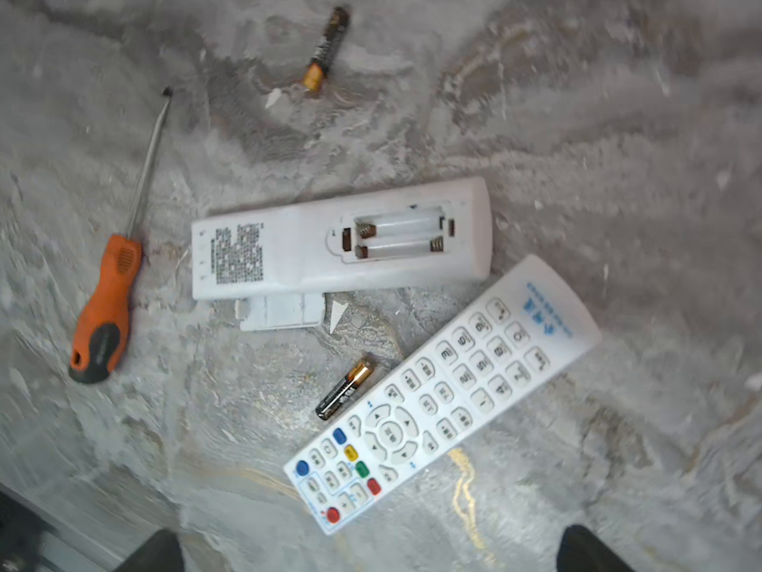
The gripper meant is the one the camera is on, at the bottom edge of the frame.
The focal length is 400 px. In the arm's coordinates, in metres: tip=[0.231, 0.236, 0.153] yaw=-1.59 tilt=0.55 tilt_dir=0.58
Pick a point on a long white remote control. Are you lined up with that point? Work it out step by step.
Long white remote control: pixel (527, 330)
Spot straight below the gripper: (438, 422)
Gap right in the picture: about 0.042 m
Gap up in the picture: about 0.045 m
Picture right, in the arm's axes = (cos(yaw), sin(yaw)) = (cos(-1.59), sin(-1.59)) = (-0.019, -1.000)
Picture up, in the arm's axes = (-sin(yaw), cos(yaw)) = (1.000, -0.019)
Move = gap right * picture right + gap up * picture up = 0.042 * (-0.019, -1.000) + 0.045 * (1.000, -0.019) = (0.044, -0.043) m
New position = tip + move = (0.231, 0.236) + (0.044, -0.043) = (0.275, 0.193) m
Distance to move = sqrt(0.044^2 + (-0.043)^2) = 0.062 m
Lined up (within 0.02 m)? 0.062 >= 0.02, so no
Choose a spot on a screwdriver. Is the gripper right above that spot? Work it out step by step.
Screwdriver: pixel (104, 320)
Spot straight below the gripper: (438, 422)
Gap right in the picture: about -0.225 m
Gap up in the picture: about 0.049 m
Picture right, in the arm's axes = (cos(yaw), sin(yaw)) = (cos(-1.59), sin(-1.59)) = (-0.019, -1.000)
Picture up, in the arm's axes = (-sin(yaw), cos(yaw)) = (1.000, -0.019)
Move = gap right * picture right + gap up * picture up = -0.225 * (-0.019, -1.000) + 0.049 * (1.000, -0.019) = (0.053, 0.224) m
New position = tip + move = (0.231, 0.236) + (0.053, 0.224) = (0.284, 0.460) m
Distance to move = sqrt(0.053^2 + 0.224^2) = 0.230 m
Lined up (within 0.02 m)? 0.230 >= 0.02, so no
